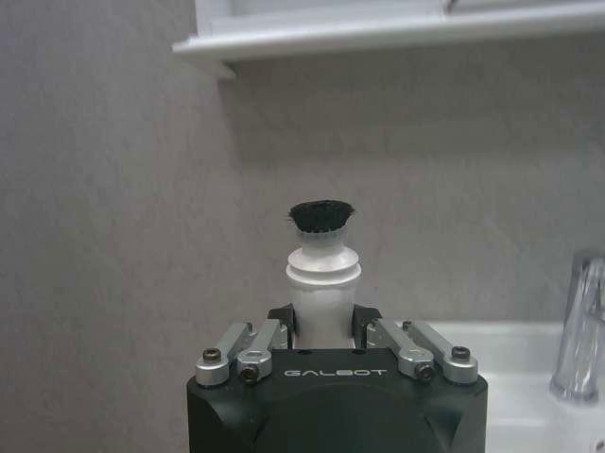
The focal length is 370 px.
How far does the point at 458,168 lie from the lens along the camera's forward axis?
19.26 inches

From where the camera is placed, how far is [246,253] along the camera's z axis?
1.811ft

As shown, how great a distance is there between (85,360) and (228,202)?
385 mm

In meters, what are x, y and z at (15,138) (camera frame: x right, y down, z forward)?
(-0.445, -0.143, 0.564)

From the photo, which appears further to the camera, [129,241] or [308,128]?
[129,241]

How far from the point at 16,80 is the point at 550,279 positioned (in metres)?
0.820

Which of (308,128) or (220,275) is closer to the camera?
(308,128)

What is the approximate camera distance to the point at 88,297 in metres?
0.604

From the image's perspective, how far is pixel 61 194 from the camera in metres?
0.573

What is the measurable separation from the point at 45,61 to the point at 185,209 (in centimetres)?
29.6

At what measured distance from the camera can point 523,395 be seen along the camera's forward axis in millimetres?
463

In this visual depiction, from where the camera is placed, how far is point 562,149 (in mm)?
469

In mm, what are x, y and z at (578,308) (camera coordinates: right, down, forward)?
(316, 90, 425)

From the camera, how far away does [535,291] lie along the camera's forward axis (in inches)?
19.94

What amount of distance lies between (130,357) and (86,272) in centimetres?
15.9

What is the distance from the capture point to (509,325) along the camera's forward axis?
50.6 centimetres

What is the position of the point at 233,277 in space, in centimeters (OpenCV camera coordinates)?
(-10.8, 7.1, 56.3)

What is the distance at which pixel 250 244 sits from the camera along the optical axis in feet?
1.799

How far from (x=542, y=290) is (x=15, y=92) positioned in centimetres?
81.4

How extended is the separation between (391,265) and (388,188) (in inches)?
4.32

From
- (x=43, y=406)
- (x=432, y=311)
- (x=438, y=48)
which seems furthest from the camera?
(x=43, y=406)

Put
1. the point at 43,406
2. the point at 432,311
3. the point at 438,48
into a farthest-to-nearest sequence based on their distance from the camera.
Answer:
1. the point at 43,406
2. the point at 432,311
3. the point at 438,48
